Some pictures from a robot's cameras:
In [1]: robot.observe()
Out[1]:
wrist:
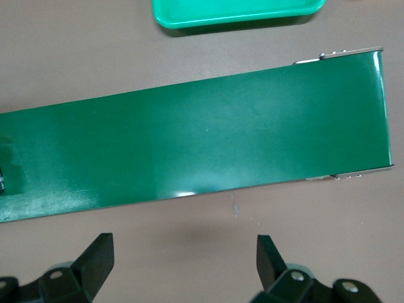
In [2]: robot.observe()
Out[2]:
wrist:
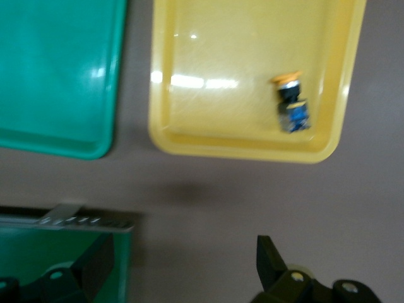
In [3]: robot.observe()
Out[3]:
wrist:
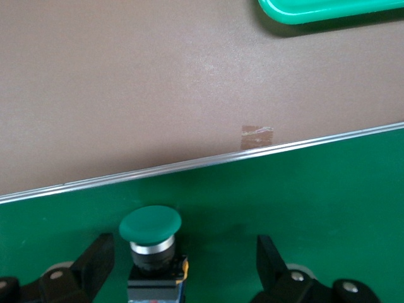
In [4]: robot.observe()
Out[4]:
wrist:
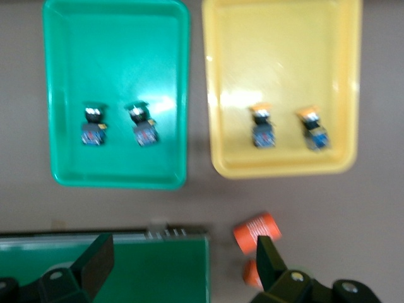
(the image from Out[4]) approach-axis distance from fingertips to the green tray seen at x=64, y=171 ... 30.6 centimetres
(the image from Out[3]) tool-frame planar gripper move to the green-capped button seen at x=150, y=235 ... Left 2.2 centimetres and up 1.1 centimetres
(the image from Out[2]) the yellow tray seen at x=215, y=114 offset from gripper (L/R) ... Right 2.9 centimetres
